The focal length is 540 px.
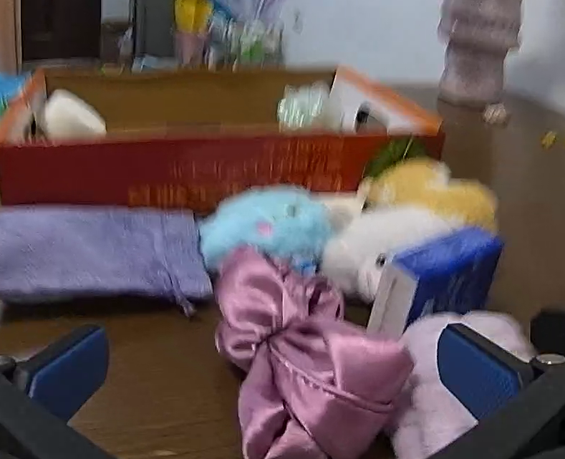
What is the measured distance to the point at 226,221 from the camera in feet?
1.05

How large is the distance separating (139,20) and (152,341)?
10.050ft

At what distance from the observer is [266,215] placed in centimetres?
31.7

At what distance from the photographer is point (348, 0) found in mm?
1623

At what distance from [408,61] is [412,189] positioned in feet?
3.71

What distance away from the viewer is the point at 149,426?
214 mm

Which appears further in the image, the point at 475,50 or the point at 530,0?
the point at 530,0

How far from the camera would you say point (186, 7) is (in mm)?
2664

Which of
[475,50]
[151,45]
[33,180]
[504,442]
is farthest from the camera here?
[151,45]

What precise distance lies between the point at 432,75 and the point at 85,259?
1165mm

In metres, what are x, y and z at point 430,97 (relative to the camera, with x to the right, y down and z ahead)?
(0.234, -0.206, 0.801)

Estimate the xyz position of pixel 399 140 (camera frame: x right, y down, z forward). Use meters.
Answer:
(0.086, -0.064, 0.382)

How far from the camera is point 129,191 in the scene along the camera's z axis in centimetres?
34.3

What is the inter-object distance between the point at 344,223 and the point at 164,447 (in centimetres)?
15.9

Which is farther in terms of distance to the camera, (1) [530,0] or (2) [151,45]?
(2) [151,45]

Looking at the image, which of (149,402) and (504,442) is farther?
(149,402)

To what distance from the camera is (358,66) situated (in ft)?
5.28

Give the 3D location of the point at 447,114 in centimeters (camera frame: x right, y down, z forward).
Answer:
(23.2, -15.9, 71.3)

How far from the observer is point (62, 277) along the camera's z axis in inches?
10.35

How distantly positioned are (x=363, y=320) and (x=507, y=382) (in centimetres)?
18.7

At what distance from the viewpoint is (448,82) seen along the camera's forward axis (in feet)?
2.64

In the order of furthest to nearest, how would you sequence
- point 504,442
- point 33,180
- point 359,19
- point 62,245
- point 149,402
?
point 359,19
point 33,180
point 62,245
point 149,402
point 504,442

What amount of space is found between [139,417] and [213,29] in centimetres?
230.9
